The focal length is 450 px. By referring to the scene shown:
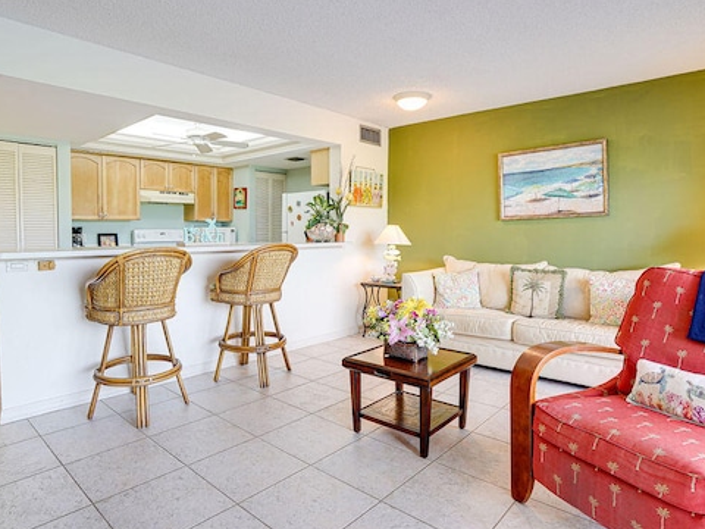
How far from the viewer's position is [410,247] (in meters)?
5.39

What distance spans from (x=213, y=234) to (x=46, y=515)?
407 centimetres

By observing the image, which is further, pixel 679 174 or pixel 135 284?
pixel 679 174

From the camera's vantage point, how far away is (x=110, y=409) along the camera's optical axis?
2972 mm

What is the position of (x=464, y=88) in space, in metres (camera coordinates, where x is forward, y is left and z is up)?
(3.93, -0.98, 1.55)

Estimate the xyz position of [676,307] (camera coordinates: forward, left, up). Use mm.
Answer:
(2058, -1432, -189)

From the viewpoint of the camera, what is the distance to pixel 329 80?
12.0ft

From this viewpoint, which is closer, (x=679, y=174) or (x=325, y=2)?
(x=325, y=2)

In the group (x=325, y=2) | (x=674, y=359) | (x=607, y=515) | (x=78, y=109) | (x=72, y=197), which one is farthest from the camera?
(x=72, y=197)

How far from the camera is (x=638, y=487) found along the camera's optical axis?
154cm

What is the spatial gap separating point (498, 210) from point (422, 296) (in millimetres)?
1243

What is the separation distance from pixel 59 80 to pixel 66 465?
228 centimetres

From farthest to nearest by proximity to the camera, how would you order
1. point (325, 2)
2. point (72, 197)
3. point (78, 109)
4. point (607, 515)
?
point (72, 197)
point (78, 109)
point (325, 2)
point (607, 515)

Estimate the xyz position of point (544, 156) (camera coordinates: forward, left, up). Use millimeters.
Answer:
(4288, -1808, 1028)

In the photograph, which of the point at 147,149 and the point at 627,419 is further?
the point at 147,149

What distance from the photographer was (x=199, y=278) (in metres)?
3.61

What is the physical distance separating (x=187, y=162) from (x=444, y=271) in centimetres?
407

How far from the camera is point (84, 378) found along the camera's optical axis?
10.0ft

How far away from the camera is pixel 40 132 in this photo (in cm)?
404

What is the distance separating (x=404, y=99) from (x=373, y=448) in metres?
2.91

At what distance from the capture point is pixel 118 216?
575 centimetres

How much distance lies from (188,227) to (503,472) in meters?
5.87

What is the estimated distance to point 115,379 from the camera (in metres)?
2.72
